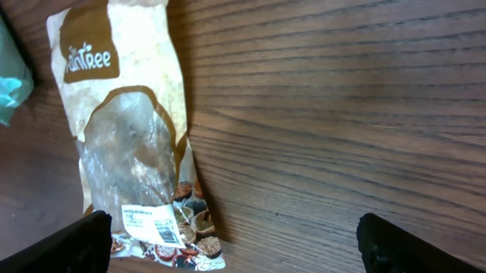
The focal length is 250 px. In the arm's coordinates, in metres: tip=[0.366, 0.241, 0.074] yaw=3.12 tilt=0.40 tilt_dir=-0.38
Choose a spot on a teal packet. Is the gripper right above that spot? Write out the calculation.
Teal packet: pixel (16, 76)
Where the gripper would land: (285, 155)
Gap right in the picture ≈ -0.239 m
Gap up in the picture ≈ 0.047 m
Picture right, in the arm's axes = (cos(yaw), sin(yaw)) = (cos(3.12), sin(3.12)) = (-1.000, 0.022)
Picture up, in the arm's axes = (-sin(yaw), cos(yaw)) = (-0.022, -1.000)
Move = gap right × picture right + gap up × picture up = -0.239 × (-1.000, 0.022) + 0.047 × (-0.022, -1.000) = (0.238, -0.052) m
Goal = tip + move = (0.366, 0.241) + (0.238, -0.052) = (0.604, 0.189) m
Length of the move = √(0.238² + (-0.052)²) = 0.244 m
Lined up (within 0.02 m)? 0.244 ≥ 0.02, so no
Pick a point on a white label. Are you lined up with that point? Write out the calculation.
White label: pixel (149, 221)
Where the gripper would land: (285, 155)
Gap right in the picture ≈ -0.093 m
Gap up in the picture ≈ -0.055 m
Picture right, in the arm's axes = (cos(yaw), sin(yaw)) = (cos(3.12), sin(3.12)) = (-1.000, 0.022)
Picture up, in the arm's axes = (-sin(yaw), cos(yaw)) = (-0.022, -1.000)
Move = gap right × picture right + gap up × picture up = -0.093 × (-1.000, 0.022) + (-0.055) × (-0.022, -1.000) = (0.094, 0.053) m
Goal = tip + move = (0.366, 0.241) + (0.094, 0.053) = (0.460, 0.294) m
Length of the move = √(0.094² + 0.053²) = 0.108 m
Lined up (within 0.02 m)? 0.108 ≥ 0.02, so no
